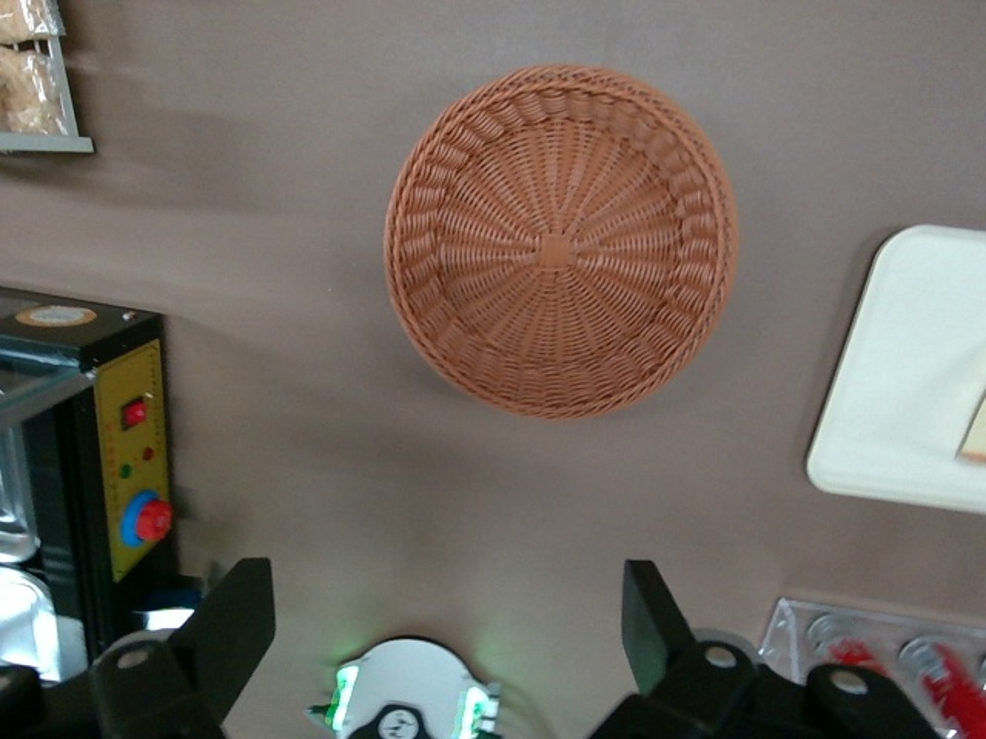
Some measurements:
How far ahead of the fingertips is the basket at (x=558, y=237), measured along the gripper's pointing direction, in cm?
That'd be 39.4 cm.
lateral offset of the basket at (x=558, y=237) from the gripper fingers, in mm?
69 mm right.
